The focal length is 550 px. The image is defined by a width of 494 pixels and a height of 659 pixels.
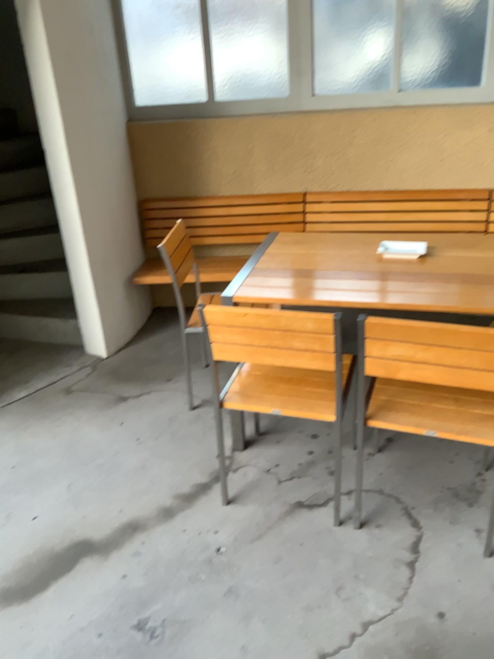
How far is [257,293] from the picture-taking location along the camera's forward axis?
7.01 feet

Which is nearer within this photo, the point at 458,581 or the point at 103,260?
the point at 458,581

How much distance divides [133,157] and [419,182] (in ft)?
5.89

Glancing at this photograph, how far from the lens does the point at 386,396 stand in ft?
6.32

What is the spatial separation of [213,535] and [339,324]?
92cm

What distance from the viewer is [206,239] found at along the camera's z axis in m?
3.62

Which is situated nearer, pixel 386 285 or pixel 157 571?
pixel 157 571

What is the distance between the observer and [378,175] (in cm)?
338

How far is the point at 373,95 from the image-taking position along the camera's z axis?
3.35 m

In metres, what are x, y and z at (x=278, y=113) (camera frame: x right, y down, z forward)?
(0.20, -1.29, 3.40)

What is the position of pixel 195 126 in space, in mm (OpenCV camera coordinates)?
(-313, -1220, 3418)

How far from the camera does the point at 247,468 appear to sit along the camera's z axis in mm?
2312

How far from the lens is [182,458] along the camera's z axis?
240 cm

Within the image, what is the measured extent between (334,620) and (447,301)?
1.12m

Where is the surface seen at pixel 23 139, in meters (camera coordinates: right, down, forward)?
(-1.75, -1.44, 4.31)

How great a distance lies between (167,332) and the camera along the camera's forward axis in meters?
3.66

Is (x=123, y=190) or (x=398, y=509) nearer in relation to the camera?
(x=398, y=509)

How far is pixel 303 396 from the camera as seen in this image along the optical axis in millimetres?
1963

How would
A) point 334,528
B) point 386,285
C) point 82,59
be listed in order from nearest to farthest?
point 334,528
point 386,285
point 82,59

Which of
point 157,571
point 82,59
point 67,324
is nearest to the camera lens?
point 157,571

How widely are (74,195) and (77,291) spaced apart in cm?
54

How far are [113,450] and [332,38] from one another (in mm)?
2669

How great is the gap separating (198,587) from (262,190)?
8.03 feet
